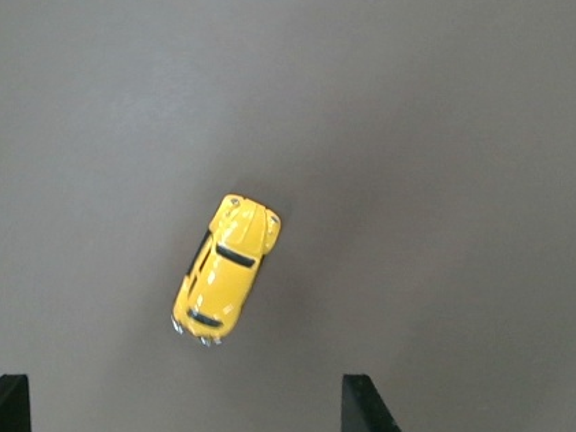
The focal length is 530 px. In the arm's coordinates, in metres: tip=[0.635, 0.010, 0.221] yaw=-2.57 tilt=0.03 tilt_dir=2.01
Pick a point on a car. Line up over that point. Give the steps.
Car: pixel (241, 233)
Spot straight below the gripper: (207, 233)
Error right in the picture ≈ 0.024 m
Error up in the picture ≈ 0.004 m
Picture right, in the arm's axes = (cos(yaw), sin(yaw)) = (cos(-2.57), sin(-2.57)) = (-0.841, -0.541)
Picture up, in the arm's axes = (-sin(yaw), cos(yaw)) = (0.541, -0.841)
Move = error right × picture right + error up × picture up = 0.024 × (-0.841, -0.541) + 0.004 × (0.541, -0.841) = (-0.018, -0.016) m
Goal = tip + move = (0.635, 0.010) + (-0.018, -0.016) = (0.617, -0.006) m
Length of the move = √((-0.018)² + (-0.016)²) = 0.024 m
Already lined up (within 0.02 m)? 0.024 ≥ 0.02, so no
